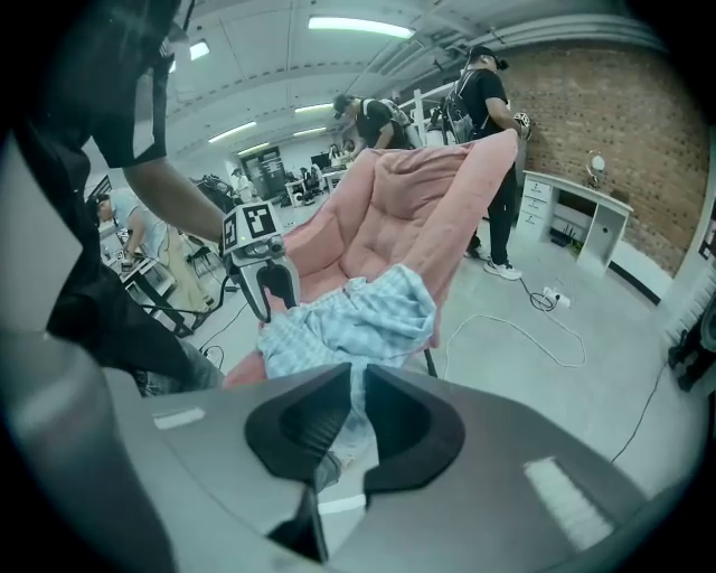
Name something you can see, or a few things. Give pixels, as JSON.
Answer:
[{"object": "white desk", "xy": [583, 218]}]

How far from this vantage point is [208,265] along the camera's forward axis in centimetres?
239.6

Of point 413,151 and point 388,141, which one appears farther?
point 388,141

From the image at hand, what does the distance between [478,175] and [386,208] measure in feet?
1.229

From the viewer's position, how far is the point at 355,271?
651 millimetres

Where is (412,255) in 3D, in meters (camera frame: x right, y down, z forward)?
(0.086, -0.042, 0.273)

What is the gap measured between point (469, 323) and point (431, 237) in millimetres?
861

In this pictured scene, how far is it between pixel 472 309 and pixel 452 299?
147 mm

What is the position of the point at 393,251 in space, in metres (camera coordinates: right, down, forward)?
(0.102, -0.094, 0.522)

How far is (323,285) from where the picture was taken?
65.6 cm

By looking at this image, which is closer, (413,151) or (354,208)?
(413,151)

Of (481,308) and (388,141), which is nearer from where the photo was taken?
(481,308)

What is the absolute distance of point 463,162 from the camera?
29.6 centimetres

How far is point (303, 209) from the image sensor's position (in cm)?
425.7

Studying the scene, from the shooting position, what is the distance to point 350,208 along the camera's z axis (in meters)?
0.661

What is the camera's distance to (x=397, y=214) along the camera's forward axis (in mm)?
540

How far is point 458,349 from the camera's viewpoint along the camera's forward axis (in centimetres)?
77.0

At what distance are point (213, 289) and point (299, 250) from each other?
1.971 meters
